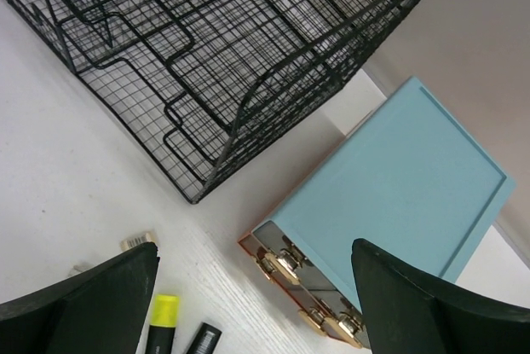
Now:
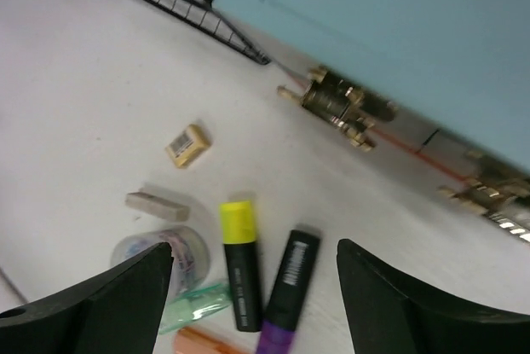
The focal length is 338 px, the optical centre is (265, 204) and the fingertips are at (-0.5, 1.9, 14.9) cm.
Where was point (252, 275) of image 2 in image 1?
out of view
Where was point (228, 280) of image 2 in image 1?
out of view
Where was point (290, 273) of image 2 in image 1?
[199, 353]
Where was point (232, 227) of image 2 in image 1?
[162, 313]
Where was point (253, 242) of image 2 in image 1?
[174, 328]
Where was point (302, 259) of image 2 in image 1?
[209, 344]
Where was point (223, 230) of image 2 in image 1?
[153, 315]
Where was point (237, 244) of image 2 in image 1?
[163, 327]
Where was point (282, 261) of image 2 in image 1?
[191, 346]
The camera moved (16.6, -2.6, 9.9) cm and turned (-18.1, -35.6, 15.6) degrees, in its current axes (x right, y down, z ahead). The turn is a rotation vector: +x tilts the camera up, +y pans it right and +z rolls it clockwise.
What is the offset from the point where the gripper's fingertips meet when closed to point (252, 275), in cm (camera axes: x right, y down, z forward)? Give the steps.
Same point in image 1: out of view, so can't triangulate
Depth by eye ≈ 26.3 cm
Right of the camera = (x − centre x) × depth / focal length = (252 − 265) × 26.3 / 338 = -1.0 cm
Down from the camera = (y − centre y) × depth / focal length = (275 − 204) × 26.3 / 338 = 5.5 cm
Offset = (right, down, depth) − fingertips = (-1.0, 5.5, 26.3) − (-0.5, 1.9, 14.9) = (-0.5, 3.6, 11.4) cm
Between the fingers? no
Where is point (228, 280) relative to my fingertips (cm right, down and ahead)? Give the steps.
Same point in image 1: out of view, so can't triangulate
Depth by eye ≈ 27.2 cm
Right of the camera = (x − centre x) × depth / focal length = (228 − 265) × 27.2 / 338 = -3.0 cm
Down from the camera = (y − centre y) × depth / focal length = (280 − 204) × 27.2 / 338 = 6.1 cm
Offset = (right, down, depth) − fingertips = (-3.0, 6.1, 27.2) − (-0.5, 1.9, 14.9) = (-2.5, 4.2, 12.3) cm
Between the fingers? no
